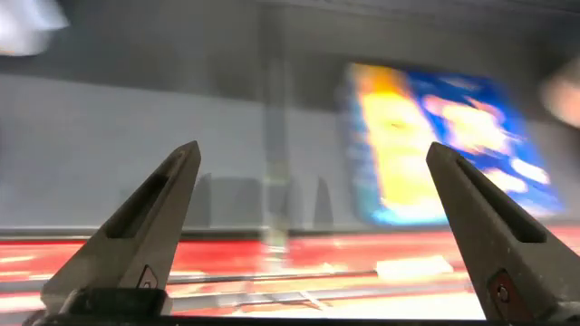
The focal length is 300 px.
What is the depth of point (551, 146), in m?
0.366
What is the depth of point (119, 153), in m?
0.251
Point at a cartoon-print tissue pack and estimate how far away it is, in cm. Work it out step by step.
Position in the image: (411, 108)
Opposite edges: (349, 147), (526, 136)
Size in the image = sqrt((526 - 349)^2 + (147 - 136)^2) = 177 px
True size: about 17.9 cm
Depth = focal length * true size / size in the image = 300 * 17.9 / 177 = 30.3 cm
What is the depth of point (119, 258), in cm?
7.0
